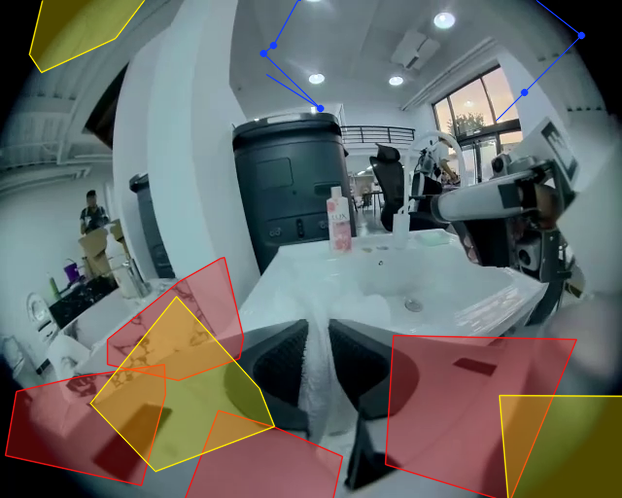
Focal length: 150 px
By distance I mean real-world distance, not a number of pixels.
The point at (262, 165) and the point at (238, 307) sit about 57.2 centimetres from each other.
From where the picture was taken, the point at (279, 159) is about 56.0 centimetres away.
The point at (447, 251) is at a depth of 42.5 centimetres.
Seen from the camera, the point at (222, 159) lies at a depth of 40.9 centimetres.
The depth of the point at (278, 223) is 64.0 centimetres.
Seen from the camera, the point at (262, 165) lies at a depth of 56.2 centimetres.
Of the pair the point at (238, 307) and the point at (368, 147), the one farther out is the point at (368, 147).
